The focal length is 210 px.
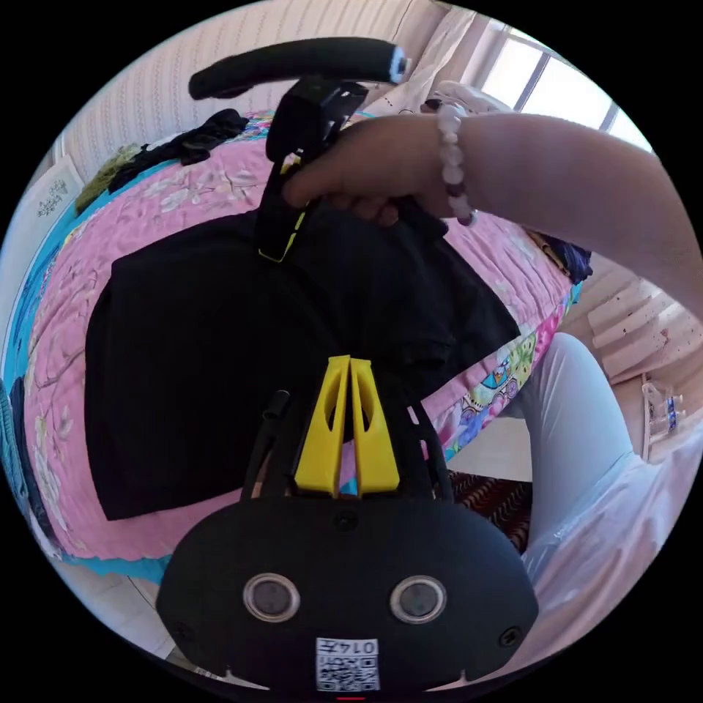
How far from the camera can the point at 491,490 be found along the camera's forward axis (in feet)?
1.29

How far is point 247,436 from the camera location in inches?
6.17

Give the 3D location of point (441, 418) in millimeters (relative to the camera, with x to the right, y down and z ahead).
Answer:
(100, 69, 219)

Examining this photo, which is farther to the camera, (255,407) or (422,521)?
(255,407)

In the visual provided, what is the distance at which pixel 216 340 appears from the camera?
17.5cm

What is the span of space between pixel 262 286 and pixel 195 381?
0.12m

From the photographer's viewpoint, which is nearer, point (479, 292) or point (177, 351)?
point (177, 351)

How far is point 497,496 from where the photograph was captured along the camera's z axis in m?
0.36

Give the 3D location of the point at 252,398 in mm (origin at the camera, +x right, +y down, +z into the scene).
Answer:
(-91, 35, 167)

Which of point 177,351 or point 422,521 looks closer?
point 422,521

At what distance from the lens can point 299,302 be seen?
207 millimetres

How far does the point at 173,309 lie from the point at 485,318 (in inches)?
15.34

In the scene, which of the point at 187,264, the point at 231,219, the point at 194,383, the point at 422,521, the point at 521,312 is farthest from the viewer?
the point at 521,312

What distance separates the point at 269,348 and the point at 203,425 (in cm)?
9.5

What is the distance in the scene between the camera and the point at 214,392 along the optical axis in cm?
16.0

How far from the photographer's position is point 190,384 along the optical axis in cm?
15.5

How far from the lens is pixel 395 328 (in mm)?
213

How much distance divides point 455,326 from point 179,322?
0.31 metres

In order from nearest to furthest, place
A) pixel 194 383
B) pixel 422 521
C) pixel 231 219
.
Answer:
pixel 422 521
pixel 194 383
pixel 231 219

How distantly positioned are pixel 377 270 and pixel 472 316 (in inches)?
5.42

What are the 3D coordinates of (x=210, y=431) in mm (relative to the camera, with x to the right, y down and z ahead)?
(-127, 64, 149)

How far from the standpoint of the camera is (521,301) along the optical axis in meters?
0.31

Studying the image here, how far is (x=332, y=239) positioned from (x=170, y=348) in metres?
0.23
